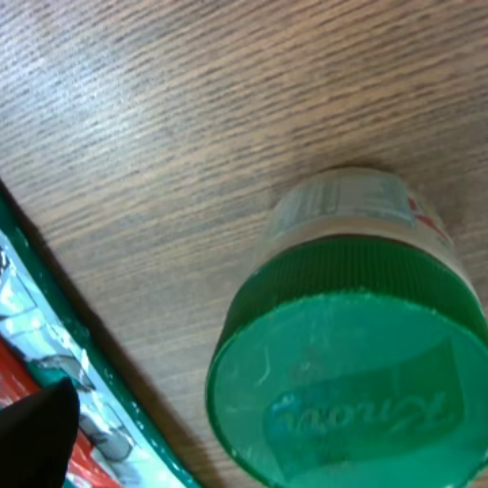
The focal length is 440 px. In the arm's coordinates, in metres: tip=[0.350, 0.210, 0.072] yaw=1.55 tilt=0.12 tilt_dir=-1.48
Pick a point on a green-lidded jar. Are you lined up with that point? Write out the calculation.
Green-lidded jar: pixel (358, 397)
Where the gripper would land: (288, 404)
Error right in the picture ~ 0.014 m
Error up in the picture ~ 0.009 m
Picture right, in the arm's axes = (cos(yaw), sin(yaw)) = (cos(1.55), sin(1.55)) = (0.021, 1.000)
Picture up, in the arm's axes = (-sin(yaw), cos(yaw)) = (-1.000, 0.021)
Move = error right * picture right + error up * picture up = 0.014 * (0.021, 1.000) + 0.009 * (-1.000, 0.021) = (-0.009, 0.014) m
Target = tip + move = (0.350, 0.210) + (-0.009, 0.014) = (0.341, 0.224) m
Distance to move = sqrt((-0.009)**2 + 0.014**2) = 0.017 m
Lined up (within 0.02 m)? 0.017 < 0.02, so yes
